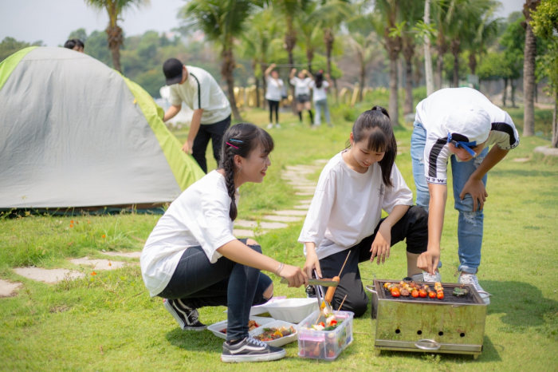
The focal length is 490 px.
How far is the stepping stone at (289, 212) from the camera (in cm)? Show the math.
Endpoints: (274, 212), (307, 212)
Physical size ~ 36.8 cm
Size in the image = 307 - 274 = 33 px
Distance = focal length * physical size / size in the image = 490 * 36.8 / 33 = 546.4 cm
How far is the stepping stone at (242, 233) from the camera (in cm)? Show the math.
Endpoints: (233, 233), (254, 233)
Physical size ~ 19.7 cm
Size in the image = 254 - 233 = 21 px
Distance = focal length * physical size / size in the image = 490 * 19.7 / 21 = 459.7 cm
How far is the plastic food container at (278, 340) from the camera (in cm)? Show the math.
Endpoints: (255, 338), (295, 324)
Physical size ~ 21.5 cm
Size in the image = sqrt((295 - 255)**2 + (338 - 324)**2) = 42 px
Distance = focal length * physical size / size in the image = 490 * 21.5 / 42 = 250.8 cm
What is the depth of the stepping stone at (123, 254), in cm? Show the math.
Endpoints: (102, 252), (141, 254)
Physical size ~ 31.2 cm
Size in the image = sqrt((141 - 102)**2 + (254 - 252)**2) = 39 px
Distance = focal length * physical size / size in the image = 490 * 31.2 / 39 = 392.0 cm
